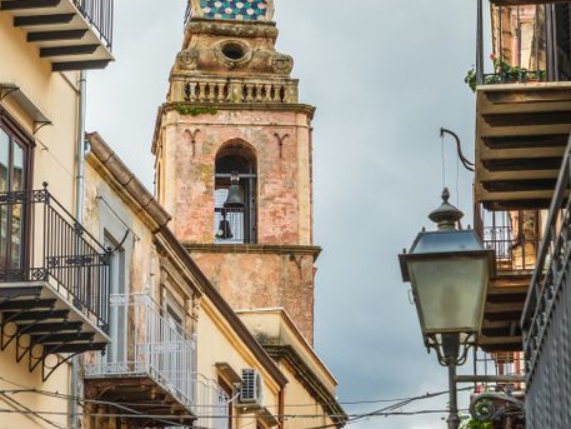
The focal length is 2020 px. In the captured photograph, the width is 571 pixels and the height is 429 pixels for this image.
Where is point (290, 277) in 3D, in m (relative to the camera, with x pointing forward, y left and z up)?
(48.75, -0.12, -1.50)

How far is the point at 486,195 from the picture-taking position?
1653cm

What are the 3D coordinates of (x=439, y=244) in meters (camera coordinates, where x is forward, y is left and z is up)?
(10.17, -0.77, -0.15)

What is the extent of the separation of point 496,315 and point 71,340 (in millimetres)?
4200

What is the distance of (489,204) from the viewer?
56.2 feet

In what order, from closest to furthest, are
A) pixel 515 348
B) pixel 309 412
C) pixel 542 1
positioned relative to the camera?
1. pixel 542 1
2. pixel 515 348
3. pixel 309 412

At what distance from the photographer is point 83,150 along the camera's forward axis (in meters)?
21.2

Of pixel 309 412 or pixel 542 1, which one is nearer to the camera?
pixel 542 1

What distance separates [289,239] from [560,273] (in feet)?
129

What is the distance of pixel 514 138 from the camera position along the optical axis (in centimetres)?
1512

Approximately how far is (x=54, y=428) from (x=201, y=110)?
101ft

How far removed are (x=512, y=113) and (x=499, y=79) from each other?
72.4 inches

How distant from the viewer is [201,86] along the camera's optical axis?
169 ft

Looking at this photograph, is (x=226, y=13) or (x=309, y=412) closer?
(x=309, y=412)

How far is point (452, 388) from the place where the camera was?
33.7ft

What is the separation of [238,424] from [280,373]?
13.1 feet

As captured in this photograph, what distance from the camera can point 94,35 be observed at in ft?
65.7

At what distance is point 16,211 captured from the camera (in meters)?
19.2

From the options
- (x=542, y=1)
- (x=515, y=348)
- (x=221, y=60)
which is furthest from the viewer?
(x=221, y=60)

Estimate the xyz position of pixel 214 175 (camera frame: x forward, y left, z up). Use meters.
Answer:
(50.25, 1.77, 0.96)

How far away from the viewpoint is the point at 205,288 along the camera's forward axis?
27995mm

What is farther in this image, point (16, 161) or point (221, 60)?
point (221, 60)

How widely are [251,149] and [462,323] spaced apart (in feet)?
133
